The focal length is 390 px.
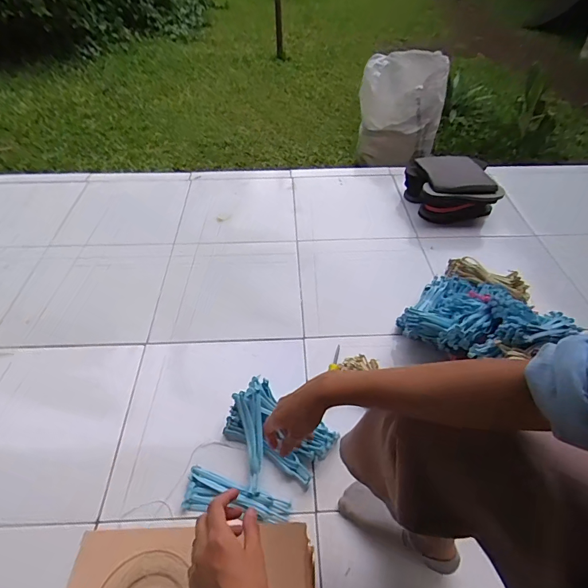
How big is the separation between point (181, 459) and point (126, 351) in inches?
11.58

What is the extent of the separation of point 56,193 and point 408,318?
4.084ft

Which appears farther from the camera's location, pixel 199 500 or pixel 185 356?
pixel 185 356

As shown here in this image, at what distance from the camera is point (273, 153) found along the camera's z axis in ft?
6.96

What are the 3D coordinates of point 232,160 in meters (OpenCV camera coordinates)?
(-0.321, -0.697, 2.041)

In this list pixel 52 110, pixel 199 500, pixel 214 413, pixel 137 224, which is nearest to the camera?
pixel 199 500

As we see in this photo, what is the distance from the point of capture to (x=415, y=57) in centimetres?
157.9

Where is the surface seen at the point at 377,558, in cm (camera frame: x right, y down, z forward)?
(14.2, 45.0, 66.6)

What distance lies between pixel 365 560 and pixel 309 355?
17.14 inches

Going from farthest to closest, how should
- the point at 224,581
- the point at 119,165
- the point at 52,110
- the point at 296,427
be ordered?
the point at 52,110
the point at 119,165
the point at 296,427
the point at 224,581

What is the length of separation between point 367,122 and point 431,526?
161.5cm

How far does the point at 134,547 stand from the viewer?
0.47m

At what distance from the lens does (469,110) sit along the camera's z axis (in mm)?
2098

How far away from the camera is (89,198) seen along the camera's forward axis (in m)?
1.39

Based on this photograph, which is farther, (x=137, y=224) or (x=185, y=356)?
(x=137, y=224)

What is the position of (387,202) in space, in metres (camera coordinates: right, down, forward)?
(0.320, -0.316, 1.347)

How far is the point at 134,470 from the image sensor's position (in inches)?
32.49

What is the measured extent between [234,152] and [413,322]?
5.057 ft

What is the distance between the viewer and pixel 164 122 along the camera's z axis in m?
2.31

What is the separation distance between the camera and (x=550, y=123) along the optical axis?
192.5 centimetres

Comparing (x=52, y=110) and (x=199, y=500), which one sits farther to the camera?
(x=52, y=110)

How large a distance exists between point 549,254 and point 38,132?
248.5cm

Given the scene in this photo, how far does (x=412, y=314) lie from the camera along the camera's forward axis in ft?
2.92
